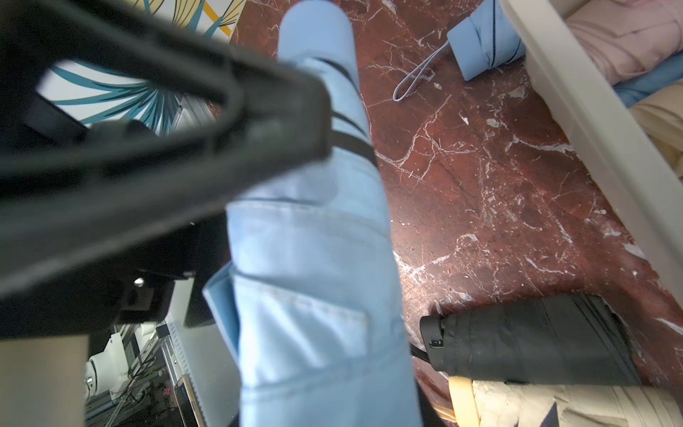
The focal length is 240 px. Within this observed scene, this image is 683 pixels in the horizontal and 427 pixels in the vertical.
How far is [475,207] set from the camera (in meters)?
0.266

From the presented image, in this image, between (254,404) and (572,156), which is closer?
(254,404)

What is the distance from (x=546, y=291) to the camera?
23.4cm

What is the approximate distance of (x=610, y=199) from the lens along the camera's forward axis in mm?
190

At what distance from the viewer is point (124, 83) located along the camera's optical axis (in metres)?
0.527

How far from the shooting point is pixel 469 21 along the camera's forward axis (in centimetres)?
24.1

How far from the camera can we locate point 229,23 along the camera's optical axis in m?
0.550

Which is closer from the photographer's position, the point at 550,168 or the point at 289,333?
the point at 289,333

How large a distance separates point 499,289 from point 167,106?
767 millimetres

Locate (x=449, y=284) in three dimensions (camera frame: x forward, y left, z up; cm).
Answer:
(28.2, -13.4, -8.1)

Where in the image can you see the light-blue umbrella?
[314,259]

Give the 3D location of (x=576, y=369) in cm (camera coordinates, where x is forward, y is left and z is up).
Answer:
(19.1, -19.3, -11.9)

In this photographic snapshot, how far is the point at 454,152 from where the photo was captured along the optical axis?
0.275 m

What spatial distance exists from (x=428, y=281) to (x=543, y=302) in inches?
4.22

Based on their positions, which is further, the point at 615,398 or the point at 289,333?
the point at 615,398

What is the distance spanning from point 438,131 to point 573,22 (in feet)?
0.424

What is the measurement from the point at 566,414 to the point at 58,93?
2.869 ft

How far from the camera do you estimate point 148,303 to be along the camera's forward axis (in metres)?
0.108
